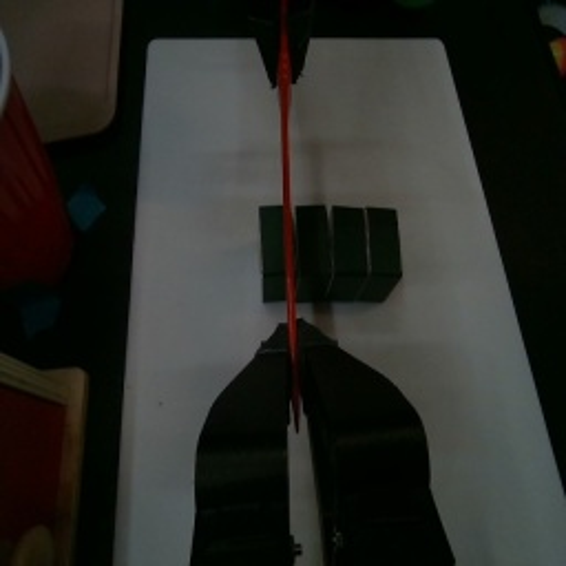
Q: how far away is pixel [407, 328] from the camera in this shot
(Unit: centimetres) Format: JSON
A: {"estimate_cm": 23.5}
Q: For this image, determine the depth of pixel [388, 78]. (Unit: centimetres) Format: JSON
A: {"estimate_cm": 29.0}
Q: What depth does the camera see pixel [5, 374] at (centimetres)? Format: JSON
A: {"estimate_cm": 15.8}
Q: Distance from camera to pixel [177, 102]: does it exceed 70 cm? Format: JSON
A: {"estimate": false}
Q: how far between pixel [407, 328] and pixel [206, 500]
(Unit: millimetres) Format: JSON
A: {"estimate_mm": 194}
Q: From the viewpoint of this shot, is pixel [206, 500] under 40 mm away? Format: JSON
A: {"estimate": false}
